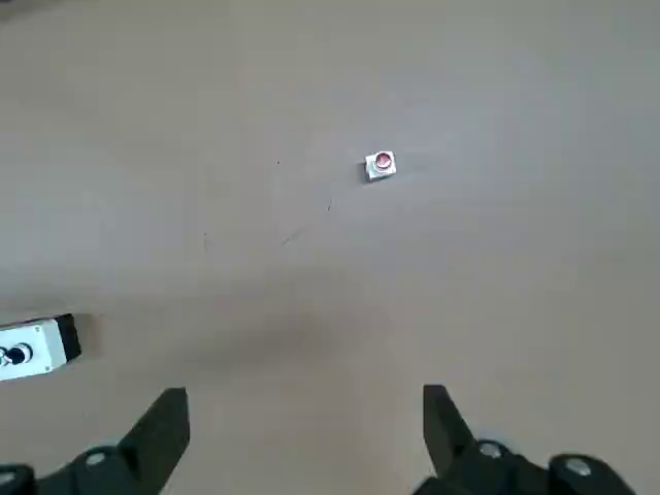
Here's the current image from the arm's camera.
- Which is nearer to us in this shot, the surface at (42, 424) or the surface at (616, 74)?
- the surface at (616, 74)
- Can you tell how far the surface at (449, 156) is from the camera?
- about 58.3 cm
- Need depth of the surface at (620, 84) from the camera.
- about 56.3 cm
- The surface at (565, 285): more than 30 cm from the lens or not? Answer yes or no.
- yes
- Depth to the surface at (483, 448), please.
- about 9.5 cm
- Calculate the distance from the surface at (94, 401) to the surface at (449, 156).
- about 68.4 cm
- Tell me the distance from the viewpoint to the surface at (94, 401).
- about 64.8 cm
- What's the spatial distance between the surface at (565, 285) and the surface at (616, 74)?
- about 30.8 cm
